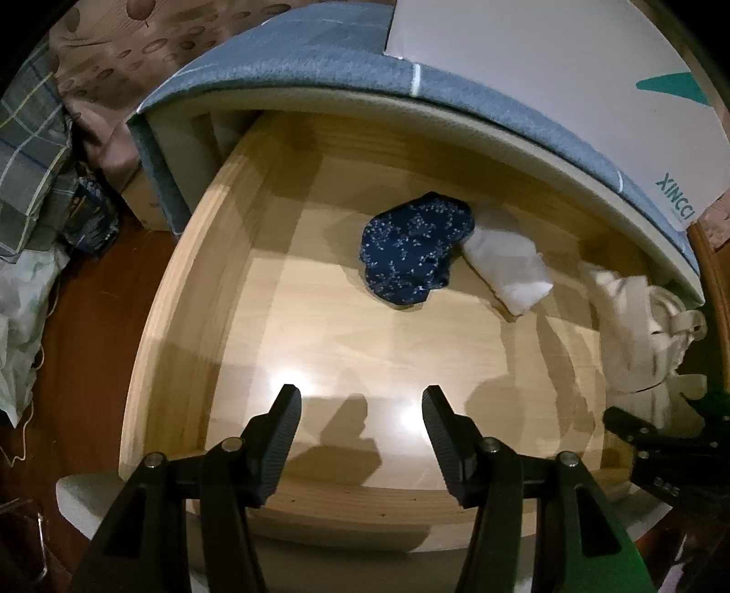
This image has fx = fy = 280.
[request] Is the gap between the camera and the spot at (280, 146) smaller than 0.1m?
[reply] no
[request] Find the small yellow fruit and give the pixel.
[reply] I can't tell, because I don't see any small yellow fruit.
[request] How far does the spot at (342, 510) lie from the point of view of this shot?
[reply] 0.108m or so.
[request] Give a pixel on the drawer, and its distance along the optical axis in m.
[reply] (191, 319), 0.132m
